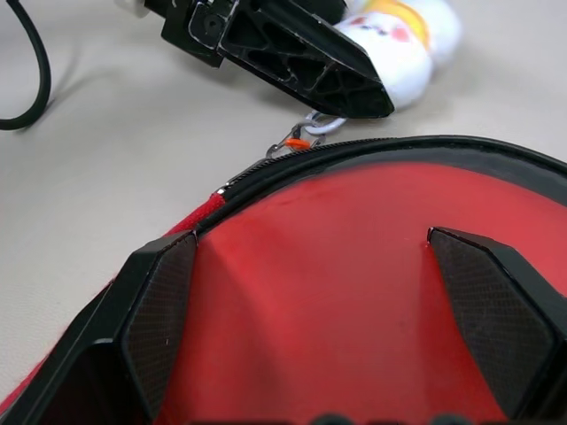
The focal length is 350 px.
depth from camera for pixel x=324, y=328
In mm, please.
Roughly 91 mm.
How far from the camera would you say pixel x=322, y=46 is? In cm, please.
Roughly 13 cm.
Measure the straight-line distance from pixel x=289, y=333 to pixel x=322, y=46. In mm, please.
104 mm
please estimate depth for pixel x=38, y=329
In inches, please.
I'd estimate 4 in.
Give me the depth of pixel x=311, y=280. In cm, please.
Depth: 10 cm.
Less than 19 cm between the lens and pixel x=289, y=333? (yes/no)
yes
